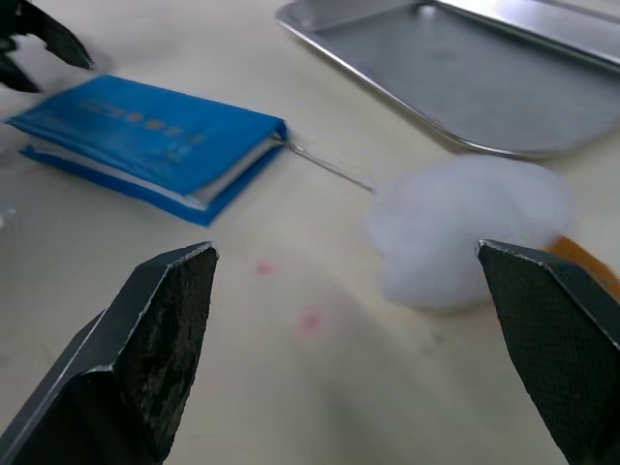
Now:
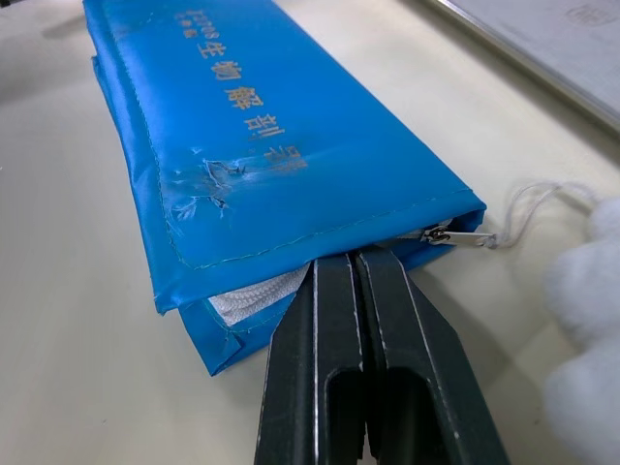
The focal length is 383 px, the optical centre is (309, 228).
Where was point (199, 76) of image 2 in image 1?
[179, 112]
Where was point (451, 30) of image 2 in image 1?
[341, 75]
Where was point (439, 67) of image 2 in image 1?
[329, 97]
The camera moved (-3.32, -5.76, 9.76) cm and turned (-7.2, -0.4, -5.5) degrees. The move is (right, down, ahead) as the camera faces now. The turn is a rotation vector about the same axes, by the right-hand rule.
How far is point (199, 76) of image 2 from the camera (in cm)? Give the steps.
Same point in image 1: (179, 112)
Lens distortion: small
With the camera's turn undone = (179, 112) rotated by (7.2, 0.4, 5.5) degrees = (190, 45)
Disparity in y = 45 - 76 = -31 px
Pixels from centre = 45 - 228 = -183 px
Depth = (focal length · move down - pixels from centre · move ahead) / disparity = (383 · (-5.76) - (-183) · 9.76) / (-31) = (-2206.08 - (-1786.08)) / (-31) = -420 / (-31) = 13.5 cm
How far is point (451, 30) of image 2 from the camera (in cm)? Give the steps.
Same point in image 1: (341, 75)
Lens distortion: small
With the camera's turn undone = (341, 75) rotated by (7.2, 0.4, 5.5) degrees = (364, 20)
Disparity in x = 364 - 451 = -87 px
Pixels from centre = 364 - 309 = 55 px
Depth = (focal length · move right - pixels from centre · move ahead) / disparity = (383 · (-3.32) - 55 · 9.76) / (-87) = (-1271.56 - 536.8) / (-87) = -1808.36 / (-87) = 20.8 cm
